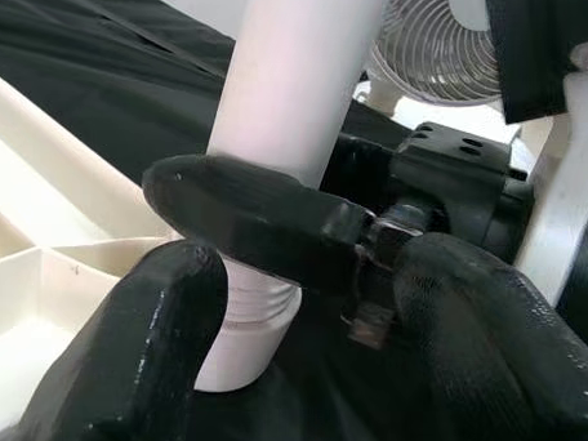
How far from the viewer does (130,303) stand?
0.068m

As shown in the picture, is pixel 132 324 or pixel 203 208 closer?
pixel 132 324

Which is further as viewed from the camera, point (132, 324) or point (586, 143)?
point (586, 143)

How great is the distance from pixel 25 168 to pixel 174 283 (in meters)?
0.190

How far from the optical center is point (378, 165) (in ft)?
0.532

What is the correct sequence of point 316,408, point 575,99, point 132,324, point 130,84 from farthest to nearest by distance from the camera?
1. point 130,84
2. point 316,408
3. point 575,99
4. point 132,324

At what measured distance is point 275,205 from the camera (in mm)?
115

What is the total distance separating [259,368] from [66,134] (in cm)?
12.7

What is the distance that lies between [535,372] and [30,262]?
0.131m

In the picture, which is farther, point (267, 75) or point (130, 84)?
point (130, 84)

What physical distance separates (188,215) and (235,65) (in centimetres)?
4.4

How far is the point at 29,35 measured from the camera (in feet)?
1.251

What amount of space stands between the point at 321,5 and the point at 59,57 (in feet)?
0.995

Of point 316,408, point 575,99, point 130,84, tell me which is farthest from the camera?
point 130,84

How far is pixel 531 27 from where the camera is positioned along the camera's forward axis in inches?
4.40

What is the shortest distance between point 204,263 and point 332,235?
0.034 metres

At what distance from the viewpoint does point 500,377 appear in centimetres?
6.6

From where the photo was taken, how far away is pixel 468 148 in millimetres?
149

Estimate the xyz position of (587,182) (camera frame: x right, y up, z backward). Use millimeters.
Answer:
(62, 8, -116)

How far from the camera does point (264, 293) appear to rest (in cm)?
15.9

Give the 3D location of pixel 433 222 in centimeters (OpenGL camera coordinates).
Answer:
(3.5, -0.1, -13.6)

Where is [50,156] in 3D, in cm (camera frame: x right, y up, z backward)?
(-10.6, 2.8, -22.3)

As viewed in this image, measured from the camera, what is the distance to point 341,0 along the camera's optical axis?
0.127 metres
